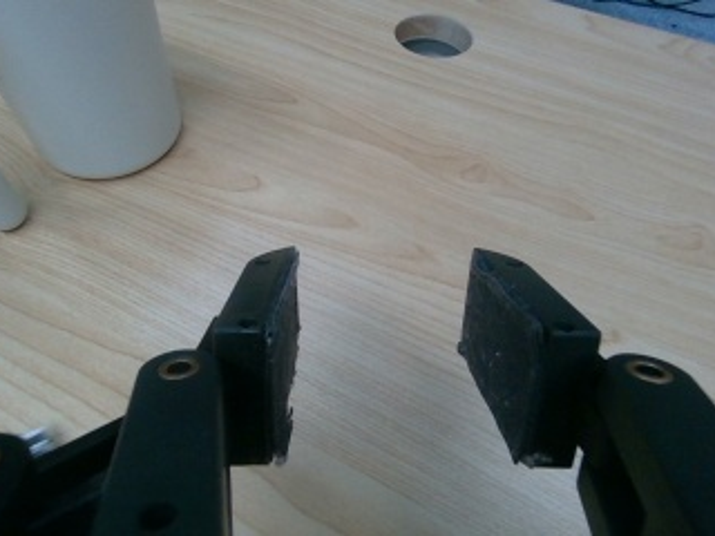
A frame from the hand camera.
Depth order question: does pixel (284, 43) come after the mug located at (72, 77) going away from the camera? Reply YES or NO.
YES
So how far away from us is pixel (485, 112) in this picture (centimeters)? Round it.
Pixel (485, 112) sits about 27 cm away.
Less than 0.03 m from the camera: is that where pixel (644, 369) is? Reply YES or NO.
NO
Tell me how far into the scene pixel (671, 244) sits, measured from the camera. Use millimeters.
About 224 mm from the camera.
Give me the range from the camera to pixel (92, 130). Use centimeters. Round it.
20 cm from the camera.
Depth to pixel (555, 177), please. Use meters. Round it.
Maybe 0.24 m.
